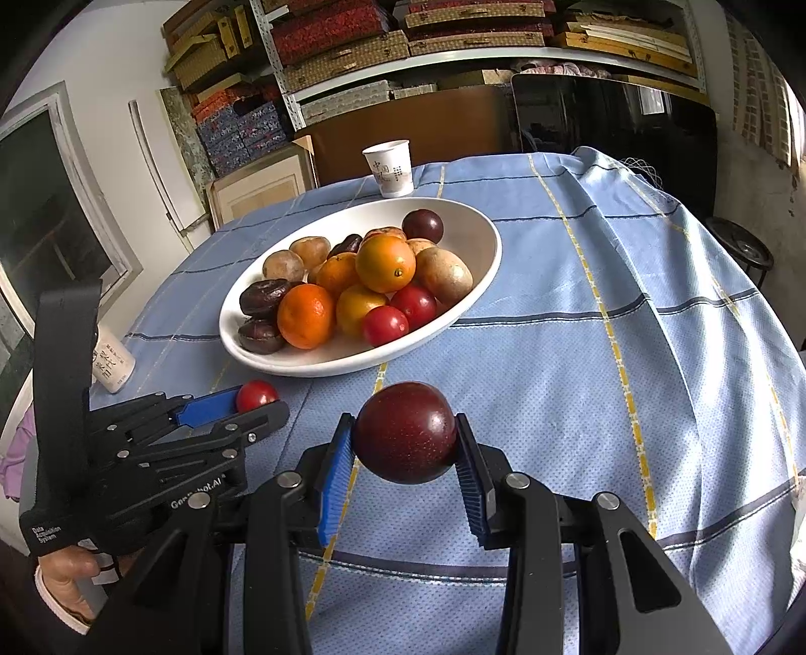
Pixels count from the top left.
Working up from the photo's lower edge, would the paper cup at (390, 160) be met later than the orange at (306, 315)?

yes

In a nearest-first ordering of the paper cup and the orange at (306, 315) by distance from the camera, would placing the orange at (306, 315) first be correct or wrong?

correct

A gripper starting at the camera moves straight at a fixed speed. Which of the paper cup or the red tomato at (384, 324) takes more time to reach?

the paper cup

